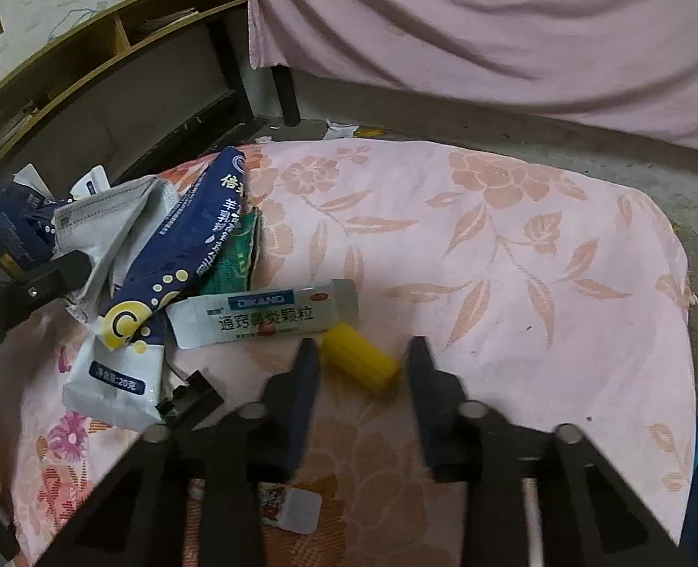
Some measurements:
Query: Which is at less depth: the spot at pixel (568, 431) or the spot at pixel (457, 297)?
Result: the spot at pixel (568, 431)
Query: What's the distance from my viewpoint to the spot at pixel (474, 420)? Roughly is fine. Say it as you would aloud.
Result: three inches
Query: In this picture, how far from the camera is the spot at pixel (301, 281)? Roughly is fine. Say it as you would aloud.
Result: six inches
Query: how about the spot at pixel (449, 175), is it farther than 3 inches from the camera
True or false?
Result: true
